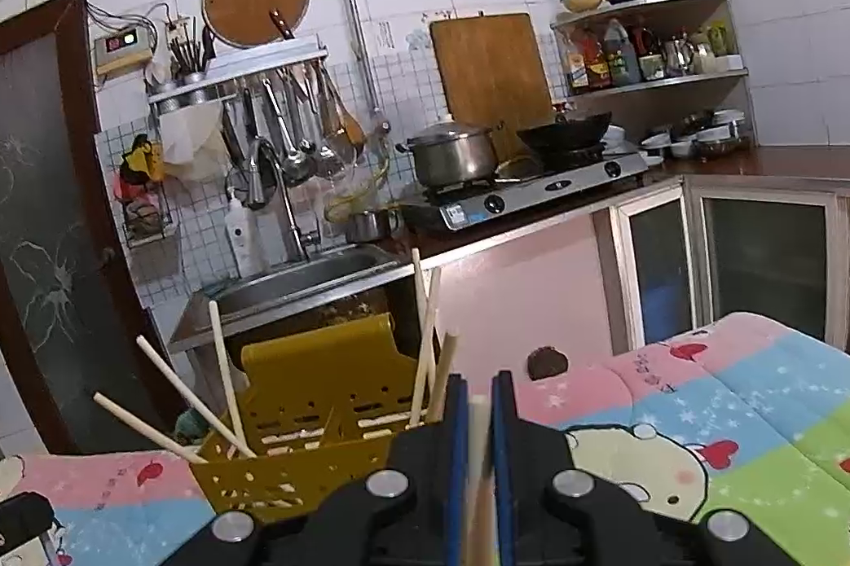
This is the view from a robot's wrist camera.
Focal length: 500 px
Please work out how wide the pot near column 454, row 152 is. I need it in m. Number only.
0.22
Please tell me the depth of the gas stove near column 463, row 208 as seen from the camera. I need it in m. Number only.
1.27
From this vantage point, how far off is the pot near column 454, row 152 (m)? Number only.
1.36
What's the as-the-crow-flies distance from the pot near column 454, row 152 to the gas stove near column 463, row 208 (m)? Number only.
0.19
